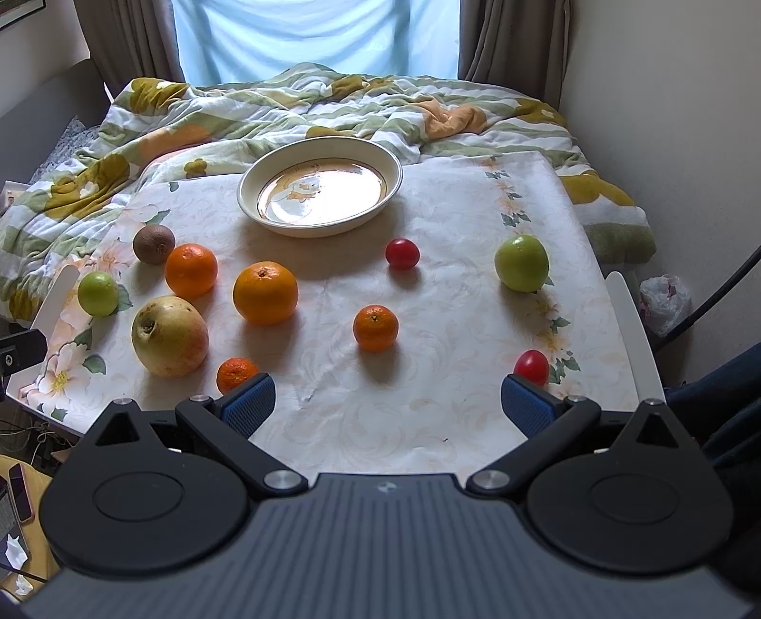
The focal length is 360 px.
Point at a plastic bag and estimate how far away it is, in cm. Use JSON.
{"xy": [663, 300], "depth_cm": 63.9}
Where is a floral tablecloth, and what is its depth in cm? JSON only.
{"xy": [427, 419], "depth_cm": 25.7}
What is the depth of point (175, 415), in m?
0.080
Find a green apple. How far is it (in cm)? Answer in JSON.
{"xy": [521, 262], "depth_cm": 30.0}
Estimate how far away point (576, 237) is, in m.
0.366
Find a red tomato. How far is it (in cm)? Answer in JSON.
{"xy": [531, 365], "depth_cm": 25.9}
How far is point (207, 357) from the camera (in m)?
0.287
